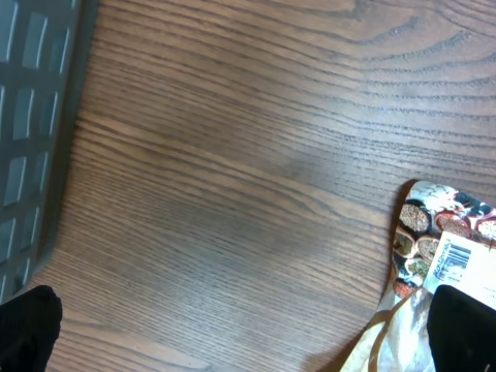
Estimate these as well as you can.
Centering the claw on the grey plastic basket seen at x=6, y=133 means moving it 11.0 cm left and 2.5 cm up.
